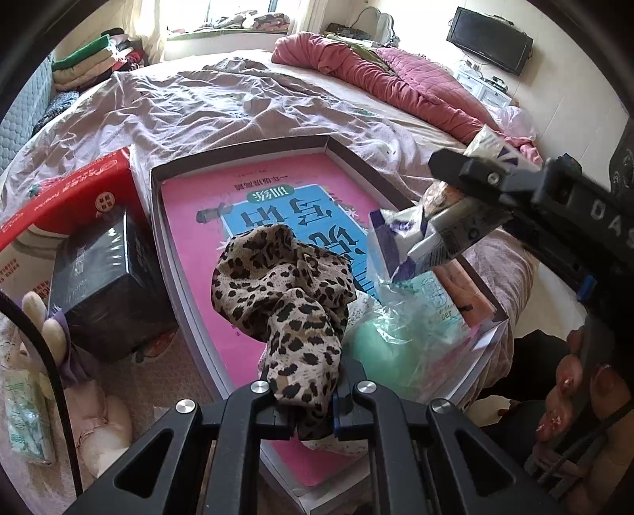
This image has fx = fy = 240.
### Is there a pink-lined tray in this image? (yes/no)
yes

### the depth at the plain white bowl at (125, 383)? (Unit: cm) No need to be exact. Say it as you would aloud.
not found

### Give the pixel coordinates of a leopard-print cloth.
(277, 293)

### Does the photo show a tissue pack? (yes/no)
yes

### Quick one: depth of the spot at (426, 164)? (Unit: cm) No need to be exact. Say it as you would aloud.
thirty-four centimetres

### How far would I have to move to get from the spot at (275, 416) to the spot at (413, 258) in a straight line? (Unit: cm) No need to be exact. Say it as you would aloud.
nine centimetres

